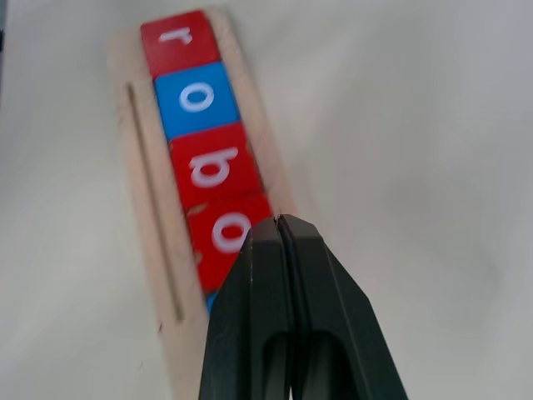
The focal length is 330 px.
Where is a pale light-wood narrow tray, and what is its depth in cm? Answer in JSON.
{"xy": [178, 299], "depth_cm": 11.3}
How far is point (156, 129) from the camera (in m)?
0.138
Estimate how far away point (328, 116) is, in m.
0.155
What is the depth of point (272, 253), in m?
0.071
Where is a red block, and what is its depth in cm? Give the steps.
Pixel: (180, 42)
Edge pixels: (145, 52), (212, 32)
Size in pixels = sqrt((212 - 145)^2 + (52 - 32)^2) = 70 px
Real size: about 3.3 cm
Distance = focal length * real size / size in pixels = 330 * 3.3 / 70 = 15.6 cm
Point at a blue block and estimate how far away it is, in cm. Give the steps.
Pixel: (195, 96)
Edge pixels: (160, 110), (231, 89)
Size in pixels = sqrt((231 - 160)^2 + (110 - 89)^2) = 74 px
Real size: about 3.2 cm
Distance = focal length * real size / size in pixels = 330 * 3.2 / 74 = 14.3 cm
